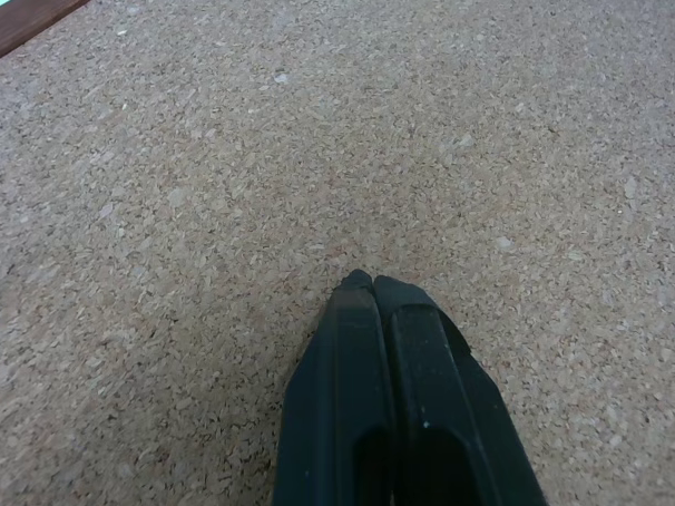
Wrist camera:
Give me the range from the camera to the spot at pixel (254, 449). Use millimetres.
Approx. 90mm
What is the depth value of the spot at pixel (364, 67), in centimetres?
Approx. 14.5cm
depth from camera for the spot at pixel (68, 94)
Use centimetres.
Approx. 13.2cm
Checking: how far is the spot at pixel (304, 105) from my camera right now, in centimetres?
Approx. 13.5cm
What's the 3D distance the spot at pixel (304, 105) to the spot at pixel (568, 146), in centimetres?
Approx. 8.2cm
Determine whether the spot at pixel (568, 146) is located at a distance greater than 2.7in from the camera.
Yes
